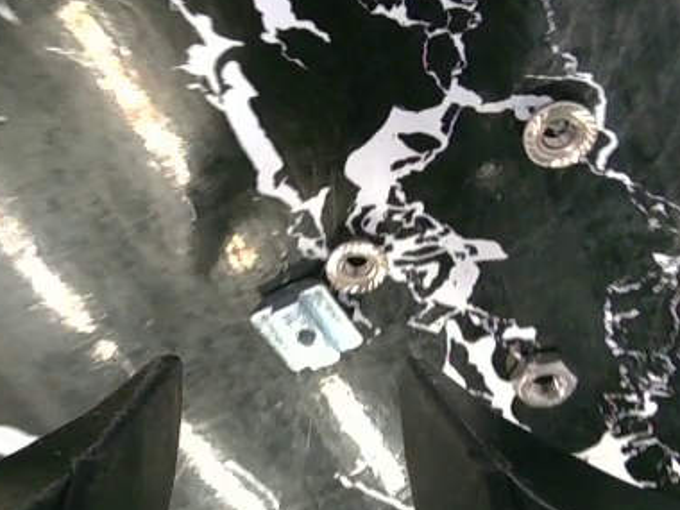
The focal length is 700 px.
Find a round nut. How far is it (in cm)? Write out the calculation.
Location: (562, 133)
Edge pixels: (523, 135), (598, 135)
Span in pixels = 598 - 523 = 75 px
Real span ≈ 1.4 cm
Depth = focal length × real span / span in pixels = 700 × 1.4 / 75 = 13.1 cm
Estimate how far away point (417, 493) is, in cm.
13.2
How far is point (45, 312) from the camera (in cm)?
17.1
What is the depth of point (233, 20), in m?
0.127
